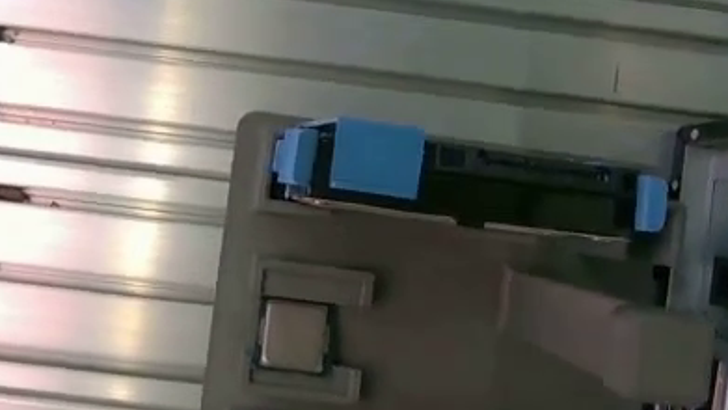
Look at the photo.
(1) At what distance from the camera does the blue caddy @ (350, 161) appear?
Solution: That's 21.6 cm.
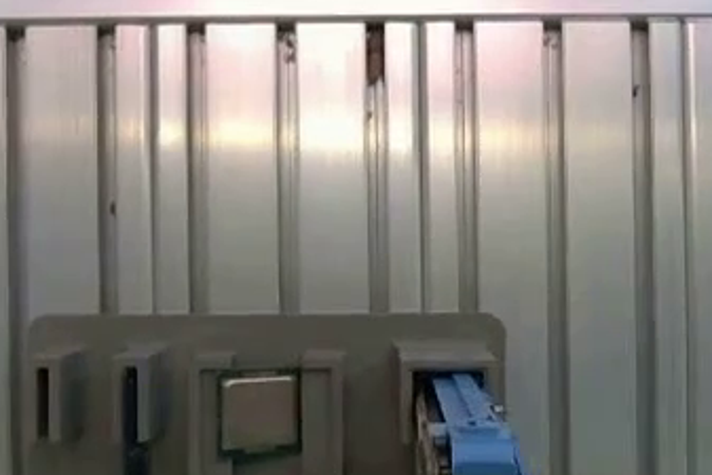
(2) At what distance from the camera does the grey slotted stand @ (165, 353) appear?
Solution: That's 36.0 cm.
